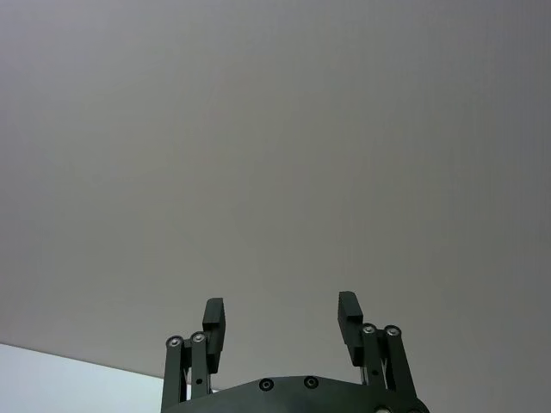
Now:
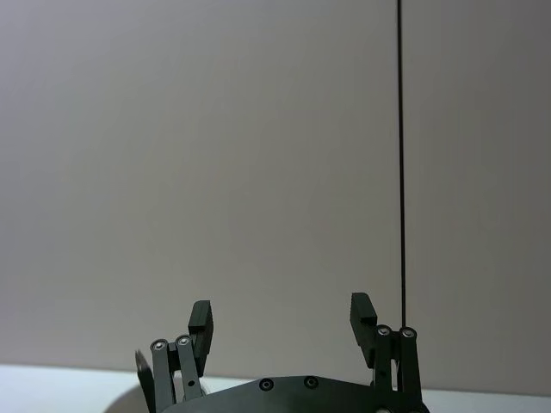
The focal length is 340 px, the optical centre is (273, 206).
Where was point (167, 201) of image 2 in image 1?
[291, 204]
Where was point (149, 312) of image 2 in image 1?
[264, 333]
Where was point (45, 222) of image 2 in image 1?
[152, 227]
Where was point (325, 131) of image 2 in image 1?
[533, 100]
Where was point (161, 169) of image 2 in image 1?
[284, 164]
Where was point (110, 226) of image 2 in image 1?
[222, 233]
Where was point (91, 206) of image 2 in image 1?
[201, 210]
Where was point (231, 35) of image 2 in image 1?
out of view
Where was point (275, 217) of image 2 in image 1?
[441, 225]
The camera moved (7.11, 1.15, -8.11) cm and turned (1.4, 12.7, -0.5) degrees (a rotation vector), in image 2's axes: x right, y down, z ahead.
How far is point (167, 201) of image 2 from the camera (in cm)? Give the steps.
Same point in image 1: (291, 204)
Lens distortion: small
Corrected for the turn = (291, 204) rotated by (-1.4, -12.7, 0.5) degrees = (215, 212)
Disparity in x = 215 − 167 = 48 px
Pixels from centre = 215 − 273 = -58 px
Depth = (focal length × move right − pixels from centre × move ahead) ÷ disparity = (340 × 7.11 − (-58) × (-8.11)) ÷ 48 = (2417.4 − 470.38) ÷ 48 = 1947.02 ÷ 48 = 40.6 cm
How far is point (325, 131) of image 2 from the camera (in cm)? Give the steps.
Same point in image 1: (533, 100)
Lens distortion: small
Corrected for the turn = (533, 100) rotated by (-1.4, -12.7, 0.5) degrees = (429, 123)
Disparity in x = 429 − 325 = 104 px
Pixels from centre = 429 − 273 = 156 px
Depth = (focal length × move right − pixels from centre × move ahead) ÷ disparity = (340 × 7.11 − 156 × (-8.11)) ÷ 104 = (2417.4 − (-1265.16)) ÷ 104 = 3682.56 ÷ 104 = 35.4 cm
